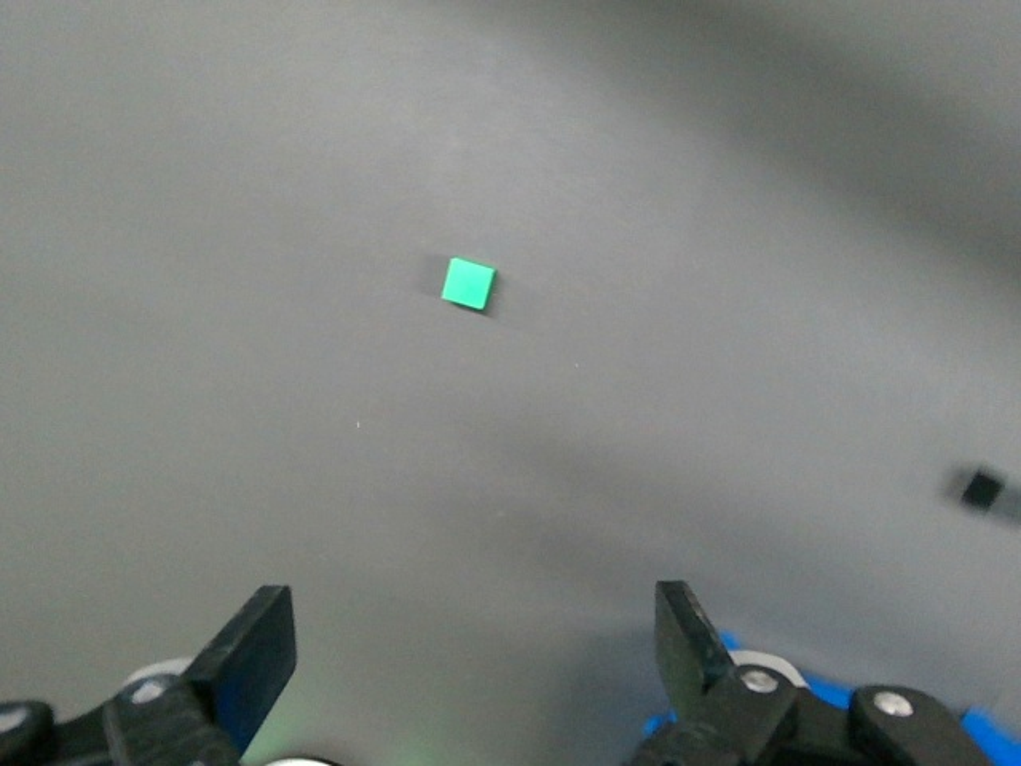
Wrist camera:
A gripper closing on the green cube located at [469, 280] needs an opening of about 3.9cm.
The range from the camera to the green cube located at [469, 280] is 54.2cm.
